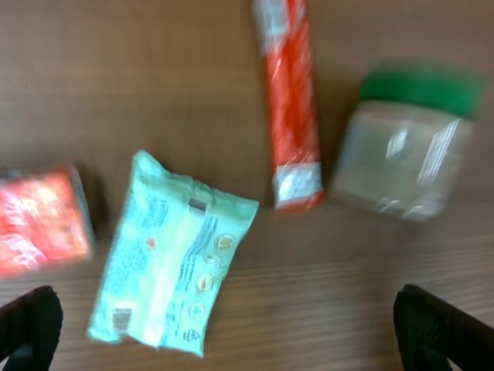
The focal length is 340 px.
Q1. Compared with the jaws, is the green packet at pixel (185, 221) on the left or the right?
A1. left

Q2. The green lid at pixel (430, 86): how far in front of the fingers, along the direction the hand points? A rough figure will do. Don't use digits.
A2. one hundred nineteen millimetres

Q3. The gripper should point straight at the green lid at pixel (430, 86). How far must it move in each in-plane direction? A rough figure will do. Don't use digits.
A3. one hundred twelve millimetres to the right, then forty-one millimetres up

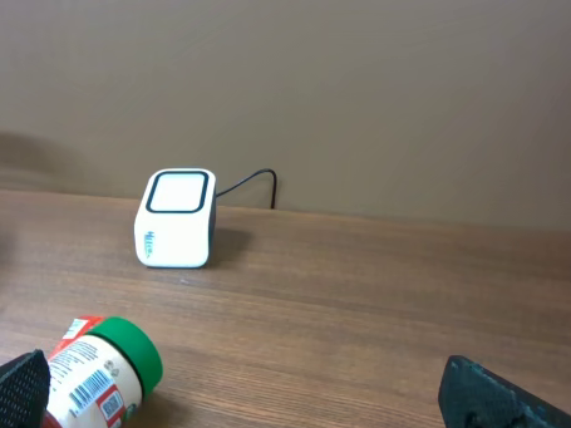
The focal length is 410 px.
Q4. Compared with the jaws, is the white scanner at pixel (175, 224) on the left or the right?
A4. left

Q5. The jar at pixel (107, 365): how far in front of the fingers, along the direction the hand points? A rough figure will do. Don't use digits.
A5. one hundred thirty-two millimetres

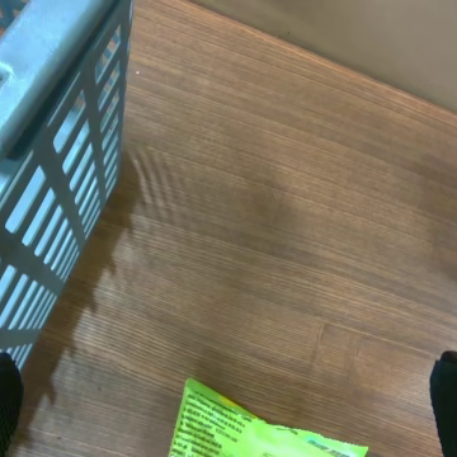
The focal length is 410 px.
Q6. The green packet at pixel (217, 432): how far in front of the fingers, along the direction the hand points? A rough figure will do. Don't use digits.
A6. one hundred forty-one millimetres

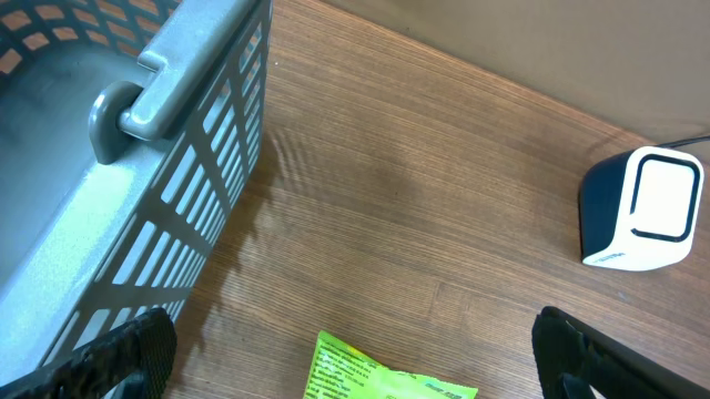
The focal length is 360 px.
Q7. The grey plastic basket at pixel (131, 134): how far in front of the fingers, along the direction the hand points? A rough figure will do. Don't use digits.
A7. forty-seven millimetres

